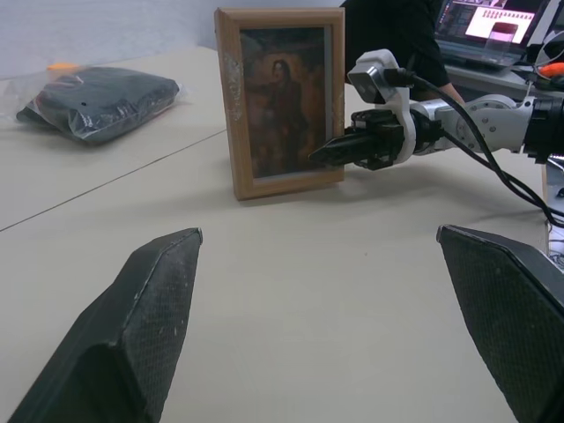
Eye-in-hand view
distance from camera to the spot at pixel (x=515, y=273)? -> 6.9 cm, roughly.
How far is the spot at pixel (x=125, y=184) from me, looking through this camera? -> Around 35.9 cm.
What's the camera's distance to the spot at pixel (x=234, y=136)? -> Estimated at 33.9 cm.
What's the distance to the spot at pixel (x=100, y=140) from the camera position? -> 41.3 cm.
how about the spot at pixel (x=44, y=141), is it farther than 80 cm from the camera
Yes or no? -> No.
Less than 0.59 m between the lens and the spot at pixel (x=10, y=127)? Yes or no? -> Yes.
